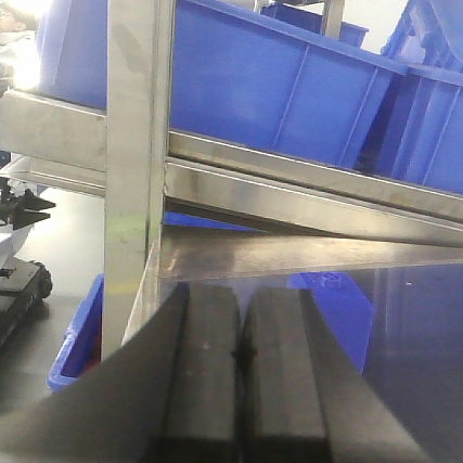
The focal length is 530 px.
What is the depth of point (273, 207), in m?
0.62
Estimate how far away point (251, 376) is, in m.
0.08
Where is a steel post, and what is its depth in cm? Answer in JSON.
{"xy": [134, 123], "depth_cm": 56.4}
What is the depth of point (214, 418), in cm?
7.3
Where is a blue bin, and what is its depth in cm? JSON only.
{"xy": [75, 339], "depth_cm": 86.0}
